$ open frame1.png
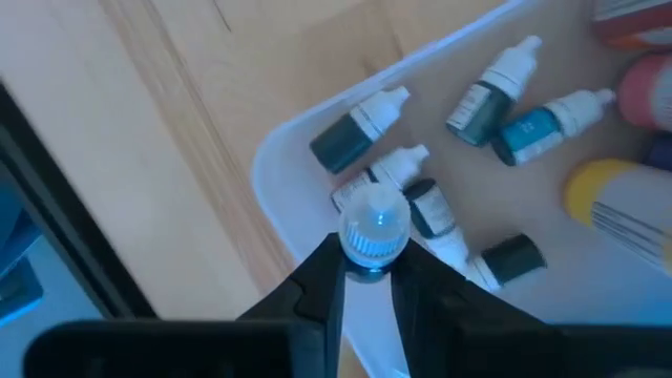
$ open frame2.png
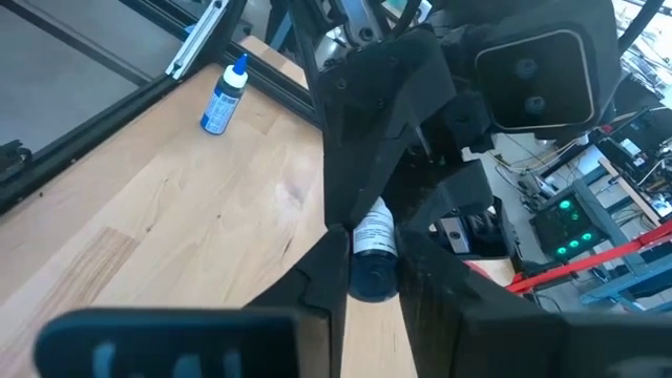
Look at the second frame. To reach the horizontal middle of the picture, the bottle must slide right.
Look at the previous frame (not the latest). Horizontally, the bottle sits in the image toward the right.
